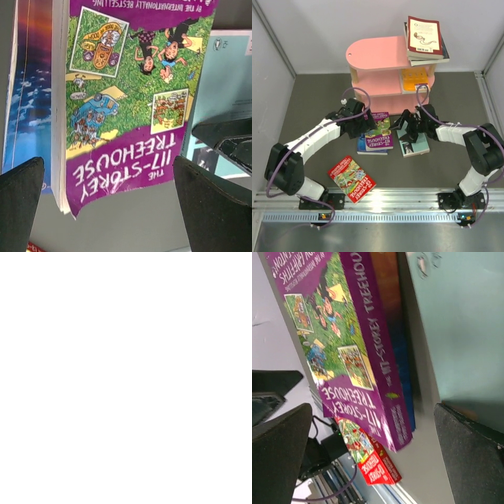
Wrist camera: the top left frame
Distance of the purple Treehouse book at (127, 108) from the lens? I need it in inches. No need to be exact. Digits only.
7
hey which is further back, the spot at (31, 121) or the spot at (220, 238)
spot at (31, 121)
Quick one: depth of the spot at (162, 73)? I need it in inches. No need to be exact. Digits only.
8
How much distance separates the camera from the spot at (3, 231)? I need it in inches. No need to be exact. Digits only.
4
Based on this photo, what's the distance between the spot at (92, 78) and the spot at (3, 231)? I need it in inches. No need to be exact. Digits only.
4
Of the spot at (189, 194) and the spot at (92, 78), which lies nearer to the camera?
spot at (189, 194)
